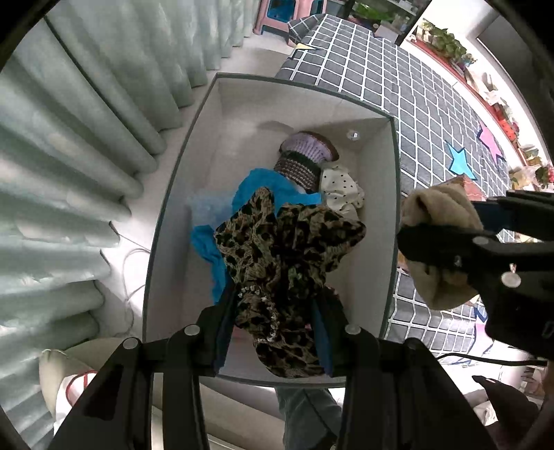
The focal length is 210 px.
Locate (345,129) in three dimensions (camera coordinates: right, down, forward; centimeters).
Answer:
(9.4, -13.6, 23.5)

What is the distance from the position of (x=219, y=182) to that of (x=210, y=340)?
0.703ft

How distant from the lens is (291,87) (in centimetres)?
18.5

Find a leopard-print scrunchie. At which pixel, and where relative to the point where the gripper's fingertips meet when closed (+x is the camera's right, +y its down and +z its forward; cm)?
[284,249], offset (0.6, -2.8, -2.8)

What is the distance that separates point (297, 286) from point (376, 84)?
0.440 metres

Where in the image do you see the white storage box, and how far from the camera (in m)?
[207,114], 0.188 m

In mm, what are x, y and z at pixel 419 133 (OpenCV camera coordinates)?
(293, -204, 310)

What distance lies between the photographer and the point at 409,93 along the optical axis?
319mm

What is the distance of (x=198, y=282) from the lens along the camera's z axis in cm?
23.2

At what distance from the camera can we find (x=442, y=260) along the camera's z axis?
69 mm

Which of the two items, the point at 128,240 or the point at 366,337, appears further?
the point at 128,240

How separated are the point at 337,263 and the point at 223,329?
0.061 m

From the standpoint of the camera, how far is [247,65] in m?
0.903

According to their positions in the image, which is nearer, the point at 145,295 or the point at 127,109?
the point at 145,295

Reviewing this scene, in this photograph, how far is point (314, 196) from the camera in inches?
7.63

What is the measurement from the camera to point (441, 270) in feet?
0.237

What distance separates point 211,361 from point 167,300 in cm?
14.0

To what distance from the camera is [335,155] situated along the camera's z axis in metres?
0.223

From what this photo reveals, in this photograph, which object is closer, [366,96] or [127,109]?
[366,96]
